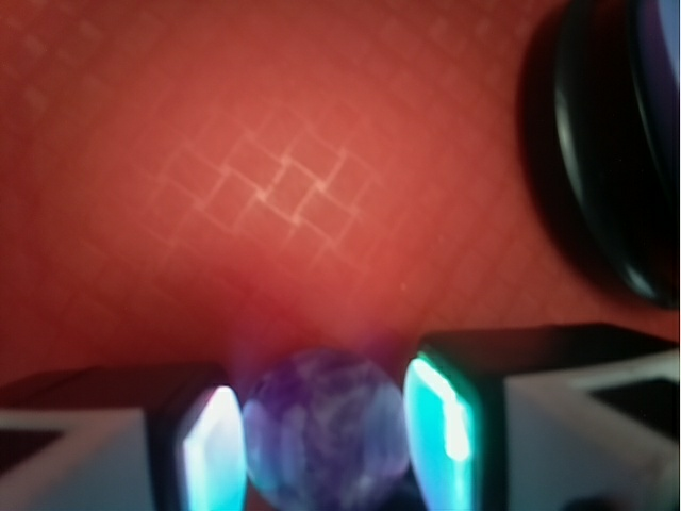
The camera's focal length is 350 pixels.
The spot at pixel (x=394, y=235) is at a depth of 0.071 m.
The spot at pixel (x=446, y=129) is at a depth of 0.074 m.
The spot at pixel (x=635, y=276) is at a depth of 0.068 m.
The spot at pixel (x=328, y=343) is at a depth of 0.068 m.
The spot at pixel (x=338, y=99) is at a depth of 0.069 m.
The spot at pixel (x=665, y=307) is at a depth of 0.073 m.
